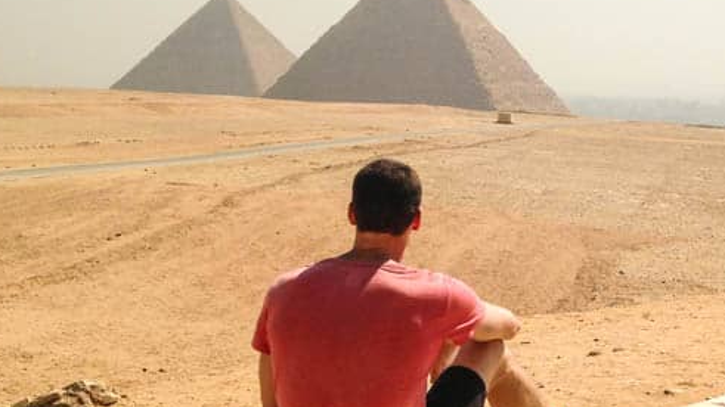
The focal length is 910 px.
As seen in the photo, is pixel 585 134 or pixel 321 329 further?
pixel 585 134

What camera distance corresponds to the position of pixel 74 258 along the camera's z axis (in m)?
10.3

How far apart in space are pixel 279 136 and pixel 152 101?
42.7 ft

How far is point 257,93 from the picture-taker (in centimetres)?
8165

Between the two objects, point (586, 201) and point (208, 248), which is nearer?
point (208, 248)

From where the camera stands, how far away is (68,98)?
36497 millimetres

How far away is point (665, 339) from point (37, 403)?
4.14 metres

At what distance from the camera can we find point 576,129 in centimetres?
3287

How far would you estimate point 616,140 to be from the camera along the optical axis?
26.9 m

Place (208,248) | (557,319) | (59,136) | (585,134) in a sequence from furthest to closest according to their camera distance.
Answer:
(585,134) > (59,136) > (208,248) > (557,319)

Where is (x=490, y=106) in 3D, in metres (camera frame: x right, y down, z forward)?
(9.55, -7.18, 66.58)

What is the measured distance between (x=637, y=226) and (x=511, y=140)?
13.3 m

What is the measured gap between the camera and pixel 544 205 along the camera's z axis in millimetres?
13544

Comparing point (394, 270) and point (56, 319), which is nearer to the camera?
point (394, 270)

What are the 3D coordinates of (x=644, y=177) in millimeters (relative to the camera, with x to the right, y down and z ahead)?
(5634, -520, 17600)

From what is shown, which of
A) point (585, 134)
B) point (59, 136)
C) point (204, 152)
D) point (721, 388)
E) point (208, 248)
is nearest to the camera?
point (721, 388)

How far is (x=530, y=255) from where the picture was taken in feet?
34.5

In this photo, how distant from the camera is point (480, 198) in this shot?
13950 millimetres

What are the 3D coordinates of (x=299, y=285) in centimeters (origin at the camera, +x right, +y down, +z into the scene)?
(-17, 22, 249)

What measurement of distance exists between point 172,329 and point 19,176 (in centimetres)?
671

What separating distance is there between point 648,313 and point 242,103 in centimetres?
3382

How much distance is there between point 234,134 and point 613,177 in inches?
448

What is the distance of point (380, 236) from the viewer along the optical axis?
2.56 meters
